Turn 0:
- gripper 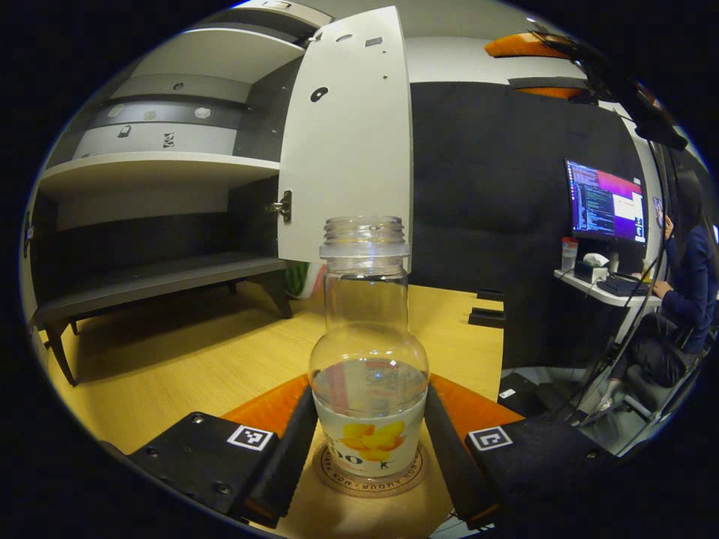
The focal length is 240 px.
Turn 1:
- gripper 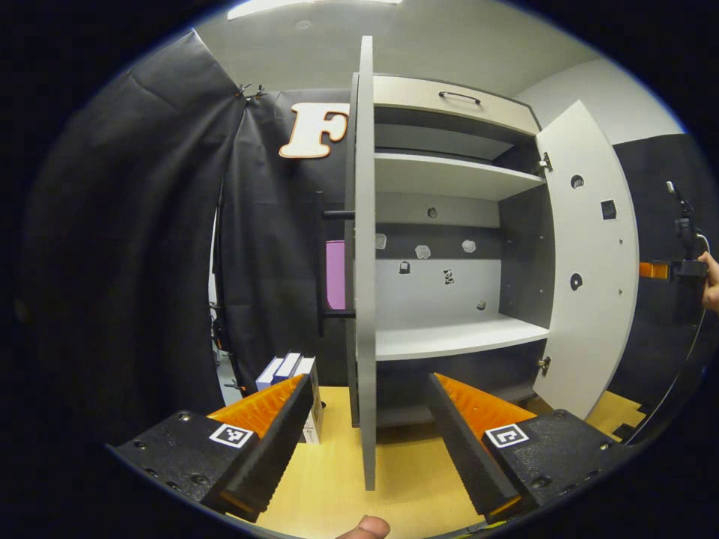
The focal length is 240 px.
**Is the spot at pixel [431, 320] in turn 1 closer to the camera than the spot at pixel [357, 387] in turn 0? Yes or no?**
no

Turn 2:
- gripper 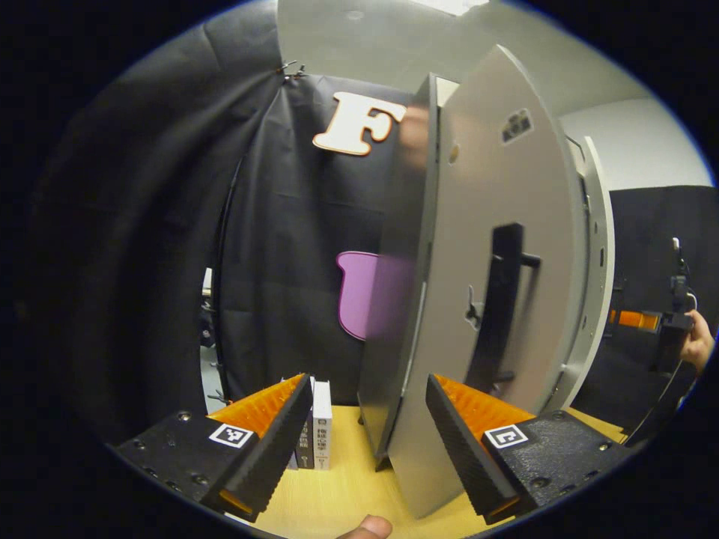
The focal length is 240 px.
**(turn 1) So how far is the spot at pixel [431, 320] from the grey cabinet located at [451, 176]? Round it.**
0.45m

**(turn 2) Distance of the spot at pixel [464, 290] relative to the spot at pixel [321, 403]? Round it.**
0.35m

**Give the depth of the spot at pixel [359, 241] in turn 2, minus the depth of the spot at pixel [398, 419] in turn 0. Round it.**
0.55m

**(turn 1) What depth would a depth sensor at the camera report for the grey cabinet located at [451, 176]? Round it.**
0.52m

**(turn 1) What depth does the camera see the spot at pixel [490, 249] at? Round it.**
0.69m

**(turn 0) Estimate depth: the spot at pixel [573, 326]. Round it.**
0.83m

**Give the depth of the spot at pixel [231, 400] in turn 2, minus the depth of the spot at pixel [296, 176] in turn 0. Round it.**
0.19m

